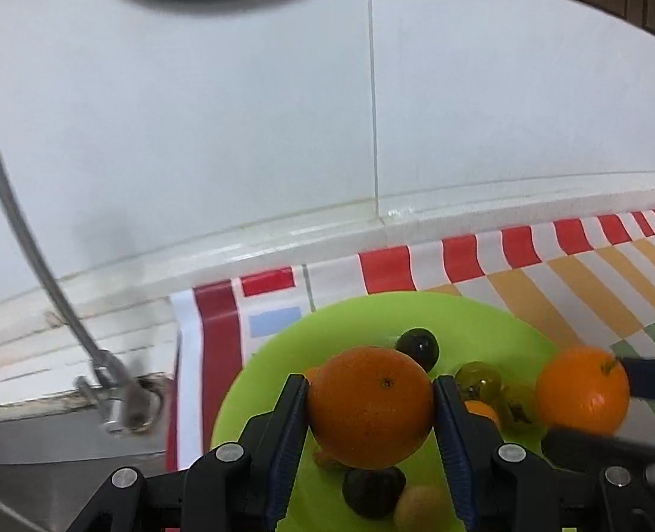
- Say which is nearer to the lens: the point at column 91, row 388 or the point at column 289, row 207. Reply in plain English.
- Of the point at column 91, row 388 and the point at column 289, row 207, the shallower in depth is the point at column 91, row 388.
- Say which is nearer to the lens: the point at column 576, row 205 or the point at column 576, row 296. Reply in plain English.
- Of the point at column 576, row 205 and the point at column 576, row 296, the shallower in depth is the point at column 576, row 296.
- Say which is nearer to the lens: the point at column 281, row 227 or the point at column 229, row 2. Reply in plain English.
- Of the point at column 281, row 227 and the point at column 229, row 2, the shallower in depth is the point at column 229, row 2.
- Let me know the depth of the point at column 593, row 133. (Unit: centimetres) Roughly is fine. Reply in plain English.
- The range from the camera to the point at column 593, row 133 is 29 centimeters.
- How far apart, point to point, are the point at column 593, row 133 and the point at column 281, row 227, in centimetres? Roughly is fine. Reply in plain English.
- Going straight from the point at column 593, row 133 to the point at column 281, row 227 covers 33 centimeters.
